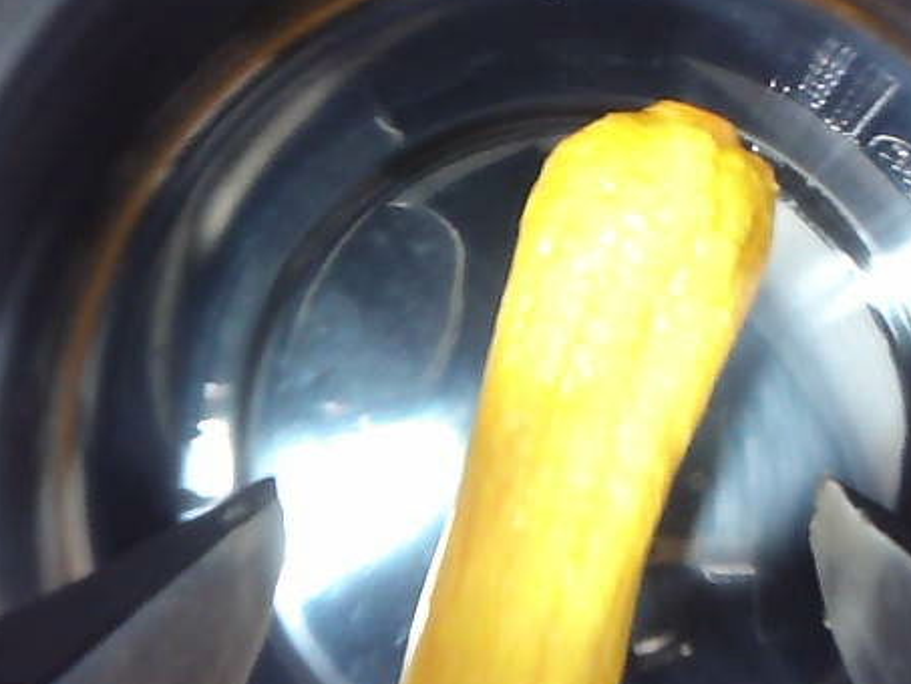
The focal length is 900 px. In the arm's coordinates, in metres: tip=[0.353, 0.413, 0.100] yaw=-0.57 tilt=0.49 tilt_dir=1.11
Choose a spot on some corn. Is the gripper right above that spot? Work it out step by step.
Corn: pixel (644, 238)
Spot straight below the gripper: (550, 500)
Error right in the image: about 0.014 m
Error up in the image: about 0.037 m
Image right, in the arm's axes = (cos(yaw), sin(yaw)) = (cos(-0.57), sin(-0.57)) = (0.842, -0.540)
Image up, in the arm's axes = (-sin(yaw), cos(yaw)) = (0.540, 0.842)
Move = error right * image right + error up * image up = 0.014 * (0.842, -0.540) + 0.037 * (0.540, 0.842) = (0.032, 0.024) m
Target = tip + move = (0.353, 0.413) + (0.032, 0.024) = (0.385, 0.437) m
Length of the move = sqrt(0.032^2 + 0.024^2) = 0.040 m
Lined up (within 0.02 m)? 0.040 >= 0.02, so no
